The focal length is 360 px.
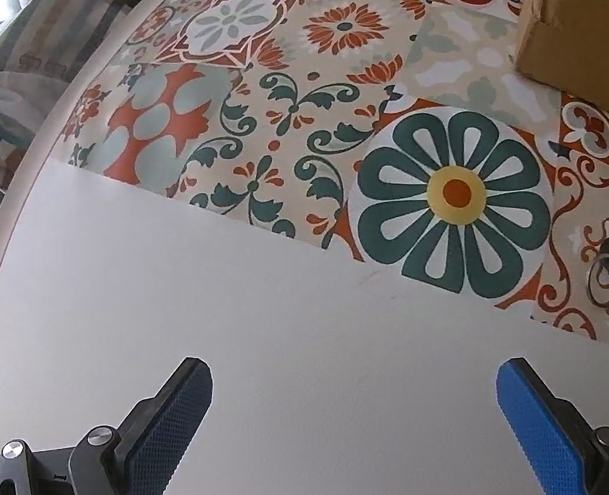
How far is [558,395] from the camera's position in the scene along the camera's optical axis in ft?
0.37

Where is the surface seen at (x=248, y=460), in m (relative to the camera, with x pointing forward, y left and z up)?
(0.133, 0.026, -0.089)

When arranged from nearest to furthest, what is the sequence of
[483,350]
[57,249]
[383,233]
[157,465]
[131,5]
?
[157,465]
[483,350]
[383,233]
[57,249]
[131,5]

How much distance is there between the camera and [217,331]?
153mm

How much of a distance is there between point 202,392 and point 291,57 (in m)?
0.19

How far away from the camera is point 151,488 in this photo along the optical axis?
6.6 centimetres

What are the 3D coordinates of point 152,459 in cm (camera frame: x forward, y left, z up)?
(7.0, 3.8, -4.9)

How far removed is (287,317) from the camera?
0.15 m

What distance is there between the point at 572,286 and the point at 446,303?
2.35 inches

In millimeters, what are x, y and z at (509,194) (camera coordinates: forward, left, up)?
(142, -91, 25)

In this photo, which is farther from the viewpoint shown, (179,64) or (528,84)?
(179,64)

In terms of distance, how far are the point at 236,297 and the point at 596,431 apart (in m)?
0.14

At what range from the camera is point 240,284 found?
15.8cm

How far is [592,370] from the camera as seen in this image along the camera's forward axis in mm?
110

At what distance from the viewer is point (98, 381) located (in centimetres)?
16.0

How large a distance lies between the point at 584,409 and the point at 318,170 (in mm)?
162

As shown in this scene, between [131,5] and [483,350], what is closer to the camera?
[483,350]

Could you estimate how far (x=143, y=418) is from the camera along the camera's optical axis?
0.252ft

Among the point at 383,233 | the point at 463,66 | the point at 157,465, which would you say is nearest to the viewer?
the point at 157,465

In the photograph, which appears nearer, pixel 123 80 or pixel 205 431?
pixel 205 431

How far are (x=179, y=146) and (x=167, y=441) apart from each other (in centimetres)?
15.9

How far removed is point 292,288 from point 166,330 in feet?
0.21

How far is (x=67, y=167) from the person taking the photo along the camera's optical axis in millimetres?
216
